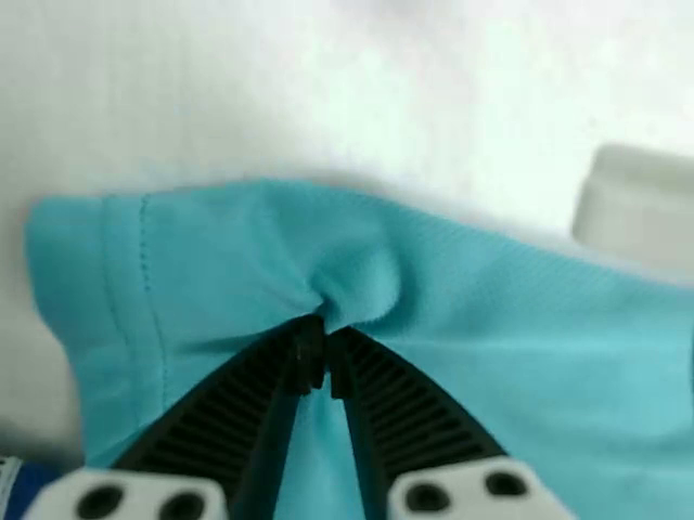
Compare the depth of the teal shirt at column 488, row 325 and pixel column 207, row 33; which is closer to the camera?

pixel column 207, row 33

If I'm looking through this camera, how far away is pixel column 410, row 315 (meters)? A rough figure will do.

0.14

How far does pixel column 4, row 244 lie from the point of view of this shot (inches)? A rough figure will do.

5

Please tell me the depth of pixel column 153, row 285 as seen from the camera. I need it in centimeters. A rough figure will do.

13

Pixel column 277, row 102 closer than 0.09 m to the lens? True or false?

false

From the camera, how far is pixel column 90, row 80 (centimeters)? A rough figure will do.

12

